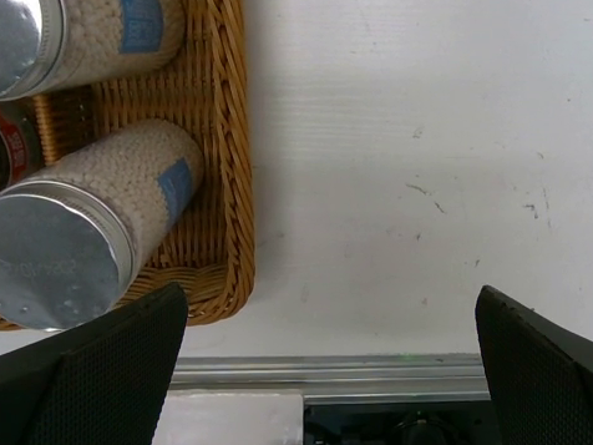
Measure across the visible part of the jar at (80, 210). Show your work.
Real span ≈ 5.8 cm
Edge pixels: (54, 165), (126, 289)
Span in the image = √((126 − 54)² + (289 − 165)²) = 143 px
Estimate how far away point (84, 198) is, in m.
0.177
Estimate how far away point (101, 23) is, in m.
0.183
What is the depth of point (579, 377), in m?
0.083
